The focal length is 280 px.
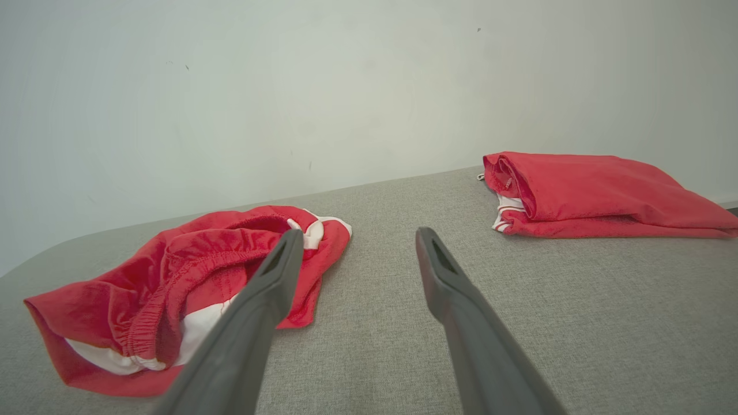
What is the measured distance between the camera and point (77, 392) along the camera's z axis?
0.215 meters

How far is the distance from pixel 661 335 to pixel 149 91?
33.59 inches

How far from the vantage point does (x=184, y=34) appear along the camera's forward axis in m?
0.531

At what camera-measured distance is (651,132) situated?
593 millimetres

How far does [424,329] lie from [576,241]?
17.6 centimetres

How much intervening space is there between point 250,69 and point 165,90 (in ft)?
0.633

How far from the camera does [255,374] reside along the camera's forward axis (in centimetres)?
6.7

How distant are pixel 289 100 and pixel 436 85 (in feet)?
0.995

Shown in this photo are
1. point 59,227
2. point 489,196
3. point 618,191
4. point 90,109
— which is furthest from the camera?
point 59,227

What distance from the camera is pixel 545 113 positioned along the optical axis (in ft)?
1.918

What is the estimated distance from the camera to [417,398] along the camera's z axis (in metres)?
0.175

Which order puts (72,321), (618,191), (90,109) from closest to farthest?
(72,321) → (618,191) → (90,109)

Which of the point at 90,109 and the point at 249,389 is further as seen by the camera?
the point at 90,109

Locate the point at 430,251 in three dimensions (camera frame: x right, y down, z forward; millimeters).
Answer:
(22, 7, 98)

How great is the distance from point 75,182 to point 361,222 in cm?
80.7

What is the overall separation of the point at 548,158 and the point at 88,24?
855mm

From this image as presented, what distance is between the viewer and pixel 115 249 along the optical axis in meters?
0.418

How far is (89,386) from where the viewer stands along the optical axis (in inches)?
7.43

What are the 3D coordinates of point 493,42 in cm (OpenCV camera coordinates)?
(24.0, -35.7, 52.6)

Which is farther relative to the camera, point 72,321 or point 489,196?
point 489,196

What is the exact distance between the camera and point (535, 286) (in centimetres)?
22.7

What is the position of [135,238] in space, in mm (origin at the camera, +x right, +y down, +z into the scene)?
(-373, 15, 443)
